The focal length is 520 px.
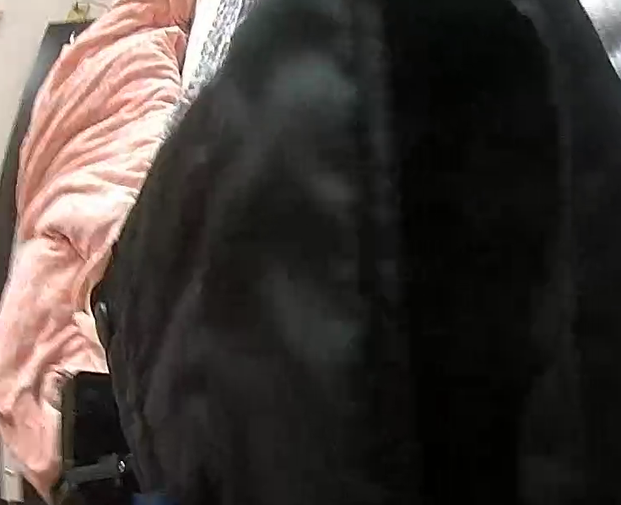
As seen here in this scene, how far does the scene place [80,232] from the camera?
96.7cm

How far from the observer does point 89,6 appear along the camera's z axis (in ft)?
6.627

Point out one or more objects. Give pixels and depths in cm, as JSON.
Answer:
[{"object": "pink blanket", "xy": [89, 187], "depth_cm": 103.6}]

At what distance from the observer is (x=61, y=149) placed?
1.203 metres

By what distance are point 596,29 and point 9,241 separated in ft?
6.005

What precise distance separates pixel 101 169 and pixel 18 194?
46.8cm

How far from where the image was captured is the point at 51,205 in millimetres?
1093

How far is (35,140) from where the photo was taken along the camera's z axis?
4.137 feet

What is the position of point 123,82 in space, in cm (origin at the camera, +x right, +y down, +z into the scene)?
(-47.3, -44.5, 121.1)

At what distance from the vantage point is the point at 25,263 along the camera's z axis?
1.045 metres

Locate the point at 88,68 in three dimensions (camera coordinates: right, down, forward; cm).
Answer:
(-60.3, -52.0, 126.1)

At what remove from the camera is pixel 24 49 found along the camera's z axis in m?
1.869

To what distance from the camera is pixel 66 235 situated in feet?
3.271
